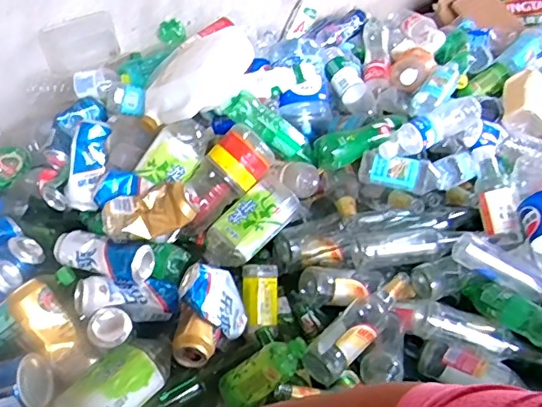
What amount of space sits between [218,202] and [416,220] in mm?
429

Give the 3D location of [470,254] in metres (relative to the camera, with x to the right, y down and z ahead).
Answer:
(0.355, 0.093, 0.922)

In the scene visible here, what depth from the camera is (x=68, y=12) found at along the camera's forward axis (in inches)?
44.99

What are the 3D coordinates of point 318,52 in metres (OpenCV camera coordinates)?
(0.102, -0.322, 1.116)

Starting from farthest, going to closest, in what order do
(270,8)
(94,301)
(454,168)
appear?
1. (270,8)
2. (454,168)
3. (94,301)

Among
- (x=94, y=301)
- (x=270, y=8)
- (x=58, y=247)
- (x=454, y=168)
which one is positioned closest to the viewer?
(x=94, y=301)

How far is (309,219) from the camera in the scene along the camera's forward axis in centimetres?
103.1

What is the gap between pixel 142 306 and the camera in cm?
82.6

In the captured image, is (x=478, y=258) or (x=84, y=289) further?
(x=478, y=258)

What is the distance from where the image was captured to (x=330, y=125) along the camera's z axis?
43.85 inches

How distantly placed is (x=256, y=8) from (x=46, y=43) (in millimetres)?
538

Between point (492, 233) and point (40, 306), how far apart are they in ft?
2.648

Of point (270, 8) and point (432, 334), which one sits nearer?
point (432, 334)

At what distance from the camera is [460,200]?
3.305ft

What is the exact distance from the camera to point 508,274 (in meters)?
0.913

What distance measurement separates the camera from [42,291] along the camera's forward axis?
2.560 feet

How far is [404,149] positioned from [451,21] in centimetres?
65.2

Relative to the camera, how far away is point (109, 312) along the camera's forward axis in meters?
0.792

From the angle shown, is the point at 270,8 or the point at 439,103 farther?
the point at 270,8

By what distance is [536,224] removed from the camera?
923 mm

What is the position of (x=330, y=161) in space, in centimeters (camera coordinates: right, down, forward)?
(11.4, -8.0, 99.2)

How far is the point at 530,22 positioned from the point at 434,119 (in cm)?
69.1

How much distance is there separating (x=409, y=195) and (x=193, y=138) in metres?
0.420
